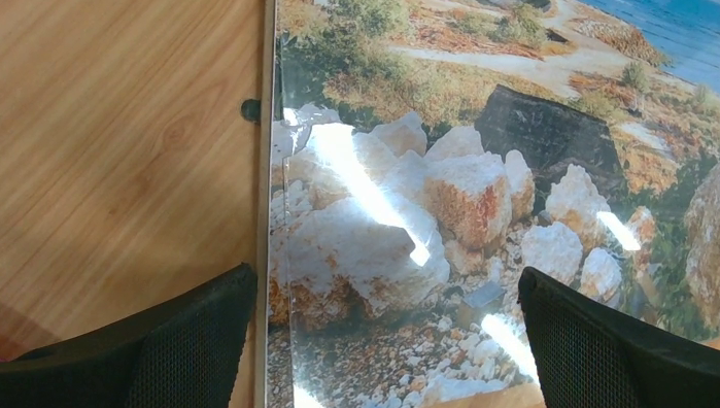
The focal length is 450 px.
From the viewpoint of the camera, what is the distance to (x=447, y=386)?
7.48 inches

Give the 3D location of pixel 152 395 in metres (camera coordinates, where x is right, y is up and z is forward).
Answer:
(-0.040, -0.037, 0.088)

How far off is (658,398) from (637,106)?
19.7cm

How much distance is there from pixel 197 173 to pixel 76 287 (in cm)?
4.7

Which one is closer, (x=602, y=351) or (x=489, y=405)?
(x=602, y=351)

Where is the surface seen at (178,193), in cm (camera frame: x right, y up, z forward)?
(-5.6, 0.3, 14.1)

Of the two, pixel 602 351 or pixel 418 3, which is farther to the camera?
pixel 418 3

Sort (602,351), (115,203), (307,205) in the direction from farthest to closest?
1. (307,205)
2. (115,203)
3. (602,351)

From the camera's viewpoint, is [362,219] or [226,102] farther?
[362,219]

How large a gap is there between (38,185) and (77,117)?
0.021m

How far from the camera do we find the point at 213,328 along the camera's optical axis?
117 mm

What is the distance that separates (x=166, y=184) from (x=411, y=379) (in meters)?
0.120

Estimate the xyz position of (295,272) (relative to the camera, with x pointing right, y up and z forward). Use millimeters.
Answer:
(-22, -24, 155)

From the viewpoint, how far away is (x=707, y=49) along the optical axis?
23.9cm

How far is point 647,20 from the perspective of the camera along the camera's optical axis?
0.708 ft

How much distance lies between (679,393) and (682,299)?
0.248 meters

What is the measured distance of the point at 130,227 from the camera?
136mm

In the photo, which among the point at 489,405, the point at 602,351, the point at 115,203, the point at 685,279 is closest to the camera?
the point at 602,351

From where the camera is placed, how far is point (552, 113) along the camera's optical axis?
19.5cm

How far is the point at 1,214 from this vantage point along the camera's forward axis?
0.405ft

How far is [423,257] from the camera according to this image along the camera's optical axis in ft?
0.577

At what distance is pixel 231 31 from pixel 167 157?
1.72 inches

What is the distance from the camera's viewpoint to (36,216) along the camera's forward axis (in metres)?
0.127
